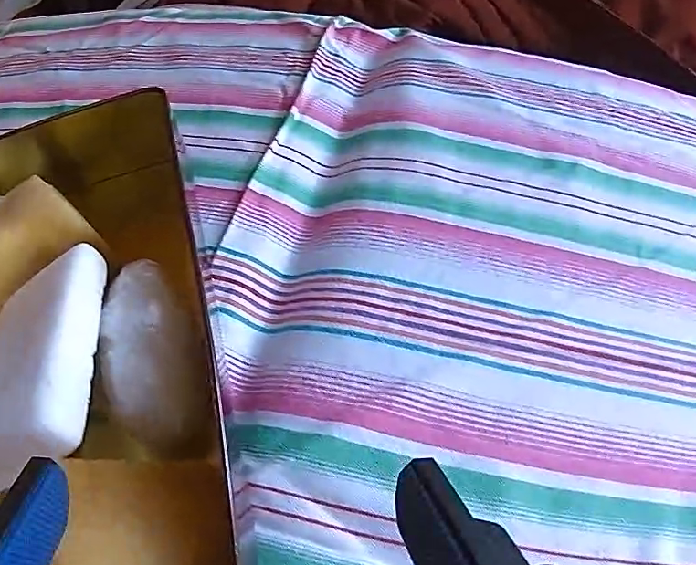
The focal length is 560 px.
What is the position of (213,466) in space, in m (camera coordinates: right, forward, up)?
(-0.042, 0.169, -0.059)

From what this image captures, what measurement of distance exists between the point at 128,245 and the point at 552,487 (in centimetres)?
22.3

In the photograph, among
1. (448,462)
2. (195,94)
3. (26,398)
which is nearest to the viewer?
(26,398)

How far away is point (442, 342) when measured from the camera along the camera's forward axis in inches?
9.10

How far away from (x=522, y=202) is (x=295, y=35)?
207 mm

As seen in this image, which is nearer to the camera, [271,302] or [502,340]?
[502,340]

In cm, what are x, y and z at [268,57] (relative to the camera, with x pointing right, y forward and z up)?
(-4.9, 36.1, 15.4)

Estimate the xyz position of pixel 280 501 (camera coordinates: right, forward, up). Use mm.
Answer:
(-22, 190, -79)

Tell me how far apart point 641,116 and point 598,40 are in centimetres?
11.6

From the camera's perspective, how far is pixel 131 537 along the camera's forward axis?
0.146 m

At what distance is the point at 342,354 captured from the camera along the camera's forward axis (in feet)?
0.746

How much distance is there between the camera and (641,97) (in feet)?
1.110

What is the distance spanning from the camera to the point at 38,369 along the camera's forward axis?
0.159m

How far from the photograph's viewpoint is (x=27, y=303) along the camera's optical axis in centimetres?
19.1

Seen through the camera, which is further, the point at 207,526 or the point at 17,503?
the point at 207,526

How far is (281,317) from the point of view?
0.813 ft

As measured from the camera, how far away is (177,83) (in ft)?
1.150

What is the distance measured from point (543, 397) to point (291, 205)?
154mm

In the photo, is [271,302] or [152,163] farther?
[152,163]

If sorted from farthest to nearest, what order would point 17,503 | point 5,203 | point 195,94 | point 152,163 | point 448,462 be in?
point 195,94 → point 152,163 → point 5,203 → point 448,462 → point 17,503

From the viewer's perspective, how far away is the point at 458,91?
0.332 m

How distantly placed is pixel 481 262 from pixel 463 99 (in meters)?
0.124

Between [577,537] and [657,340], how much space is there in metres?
0.100
